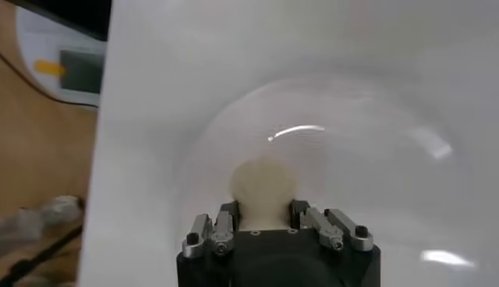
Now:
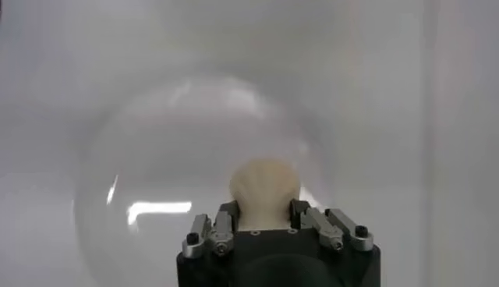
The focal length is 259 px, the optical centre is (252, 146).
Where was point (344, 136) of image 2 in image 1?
[486, 155]
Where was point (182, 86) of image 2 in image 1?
[290, 77]
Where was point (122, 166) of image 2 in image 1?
[215, 163]
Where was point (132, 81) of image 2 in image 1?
[235, 67]
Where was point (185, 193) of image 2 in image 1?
hidden
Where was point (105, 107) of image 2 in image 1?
[204, 95]
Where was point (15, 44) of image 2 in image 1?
[122, 21]
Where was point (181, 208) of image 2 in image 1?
hidden
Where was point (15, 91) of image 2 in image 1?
[118, 72]
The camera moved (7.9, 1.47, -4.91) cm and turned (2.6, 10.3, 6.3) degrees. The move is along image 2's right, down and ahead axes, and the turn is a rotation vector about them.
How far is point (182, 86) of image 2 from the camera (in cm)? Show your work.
In image 1: (290, 77)
Lens distortion: small
With the camera's turn undone = (290, 77) rotated by (-2.6, -10.3, -6.3) degrees = (236, 89)
Disparity in x = 236 − 182 = 54 px
Pixels from centre = 236 − 252 = -16 px
Depth = (focal length × move right − pixels from centre × move ahead) ÷ disparity = (259 × 7.9 − (-16) × (-4.91)) ÷ 54 = (2046.1 − 78.56) ÷ 54 = 1967.54 ÷ 54 = 36.4 cm
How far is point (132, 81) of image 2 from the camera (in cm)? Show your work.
In image 1: (235, 67)
Lens distortion: small
With the camera's turn undone = (235, 67) rotated by (-2.6, -10.3, -6.3) degrees = (180, 82)
Disparity in x = 180 − 132 = 48 px
Pixels from centre = 180 − 252 = -72 px
Depth = (focal length × move right − pixels from centre × move ahead) ÷ disparity = (259 × 7.9 − (-72) × (-4.91)) ÷ 48 = (2046.1 − 353.52) ÷ 48 = 1692.58 ÷ 48 = 35.3 cm
